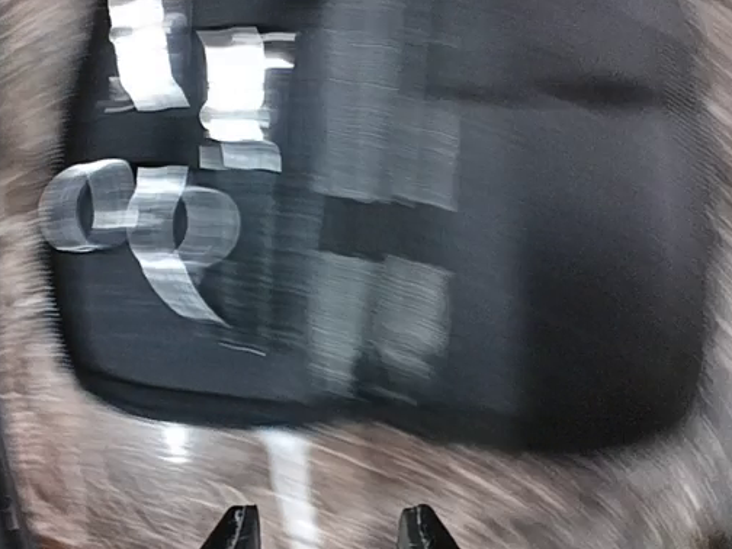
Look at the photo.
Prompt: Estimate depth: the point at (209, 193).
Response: It's 14.4 cm away.

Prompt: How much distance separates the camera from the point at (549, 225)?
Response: 16.1 cm or so.

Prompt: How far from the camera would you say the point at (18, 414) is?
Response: Estimated at 15.2 cm.

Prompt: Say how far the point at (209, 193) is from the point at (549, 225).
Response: Straight line: 11.1 cm.

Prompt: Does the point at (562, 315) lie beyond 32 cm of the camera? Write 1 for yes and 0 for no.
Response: 0

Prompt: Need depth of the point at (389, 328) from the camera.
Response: Around 15.4 cm.

